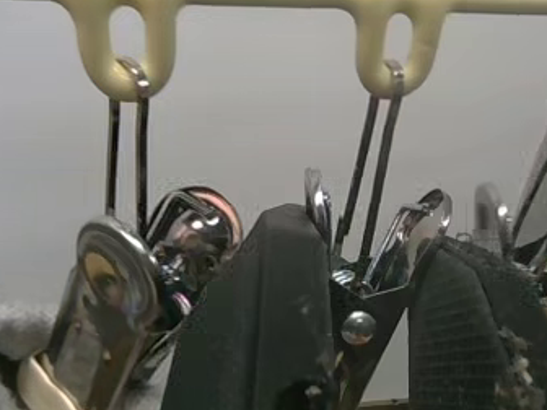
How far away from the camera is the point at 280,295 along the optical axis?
0.075 metres

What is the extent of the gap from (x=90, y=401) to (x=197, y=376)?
78 mm

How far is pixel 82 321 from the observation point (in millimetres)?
130

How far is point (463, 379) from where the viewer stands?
7.4 centimetres

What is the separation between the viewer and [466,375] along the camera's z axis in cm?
7.3

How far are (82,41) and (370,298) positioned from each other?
0.062 metres

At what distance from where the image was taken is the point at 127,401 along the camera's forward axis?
0.436ft

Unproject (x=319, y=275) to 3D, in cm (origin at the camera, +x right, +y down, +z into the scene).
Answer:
(0.6, 0.9, 7.9)

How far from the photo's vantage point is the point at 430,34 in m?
0.122

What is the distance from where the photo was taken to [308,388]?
6.5 cm

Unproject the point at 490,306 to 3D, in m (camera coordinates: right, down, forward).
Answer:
(0.026, 0.012, 0.074)

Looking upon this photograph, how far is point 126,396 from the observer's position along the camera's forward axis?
132 millimetres

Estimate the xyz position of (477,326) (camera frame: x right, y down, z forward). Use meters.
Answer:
(0.024, 0.014, 0.074)

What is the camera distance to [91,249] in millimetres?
125
